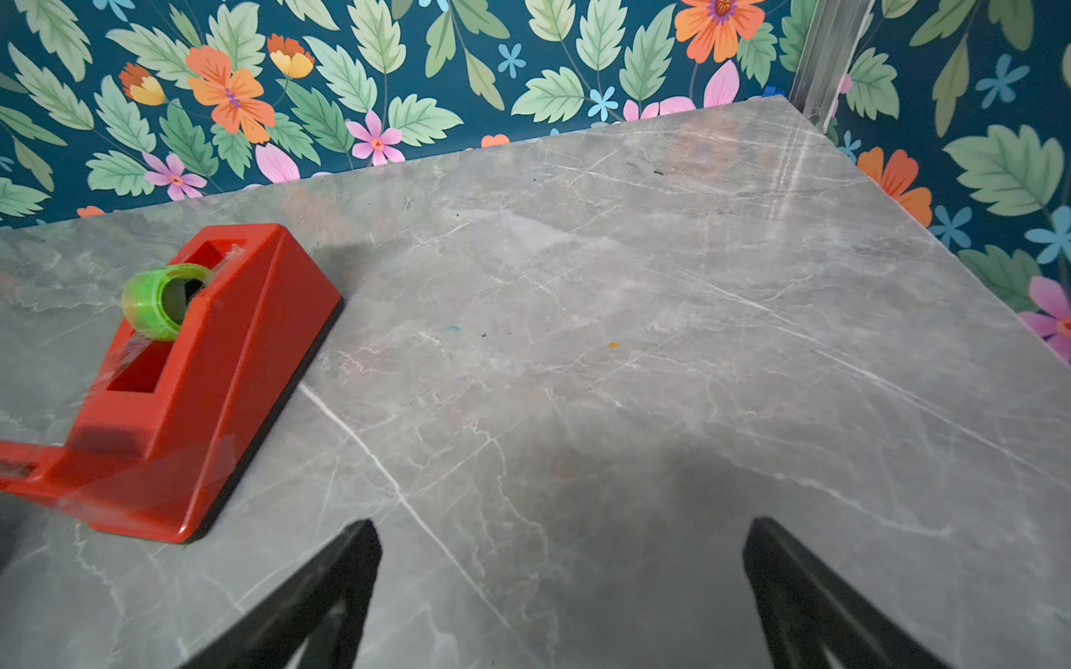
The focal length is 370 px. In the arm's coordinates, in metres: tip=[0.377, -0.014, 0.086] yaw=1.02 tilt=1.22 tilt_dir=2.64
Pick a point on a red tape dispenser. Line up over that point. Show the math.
Red tape dispenser: at (187, 398)
Spot straight below the gripper: (585, 592)
Offset right in the image ≈ -0.171 m
Offset up in the image ≈ 0.066 m
Image right, in the arm's axes = (cos(yaw), sin(yaw)) = (cos(1.02), sin(1.02)) = (0.523, 0.852)
Image up, in the arm's axes = (-sin(yaw), cos(yaw)) = (-0.852, 0.523)
Move = offset right × image right + offset up × image up = -0.171 × (0.523, 0.852) + 0.066 × (-0.852, 0.523) = (-0.146, -0.111) m
New position = tip + move = (0.377, -0.014) + (-0.146, -0.111) = (0.231, -0.125) m
Distance to move = √((-0.146)² + (-0.111)²) = 0.183 m
Lined up already (within 0.02 m)? 0.183 ≥ 0.02, so no
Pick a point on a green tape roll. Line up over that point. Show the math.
Green tape roll: at (158, 291)
Spot straight below the gripper: (585, 592)
Offset right in the image ≈ -0.193 m
Offset up in the image ≈ 0.108 m
Image right, in the arm's axes = (cos(yaw), sin(yaw)) = (cos(1.02), sin(1.02)) = (0.523, 0.852)
Image up, in the arm's axes = (-sin(yaw), cos(yaw)) = (-0.852, 0.523)
Move = offset right × image right + offset up × image up = -0.193 × (0.523, 0.852) + 0.108 × (-0.852, 0.523) = (-0.193, -0.108) m
New position = tip + move = (0.377, -0.014) + (-0.193, -0.108) = (0.184, -0.122) m
Distance to move = √((-0.193)² + (-0.108)²) = 0.221 m
Lined up already (within 0.02 m)? 0.221 ≥ 0.02, so no
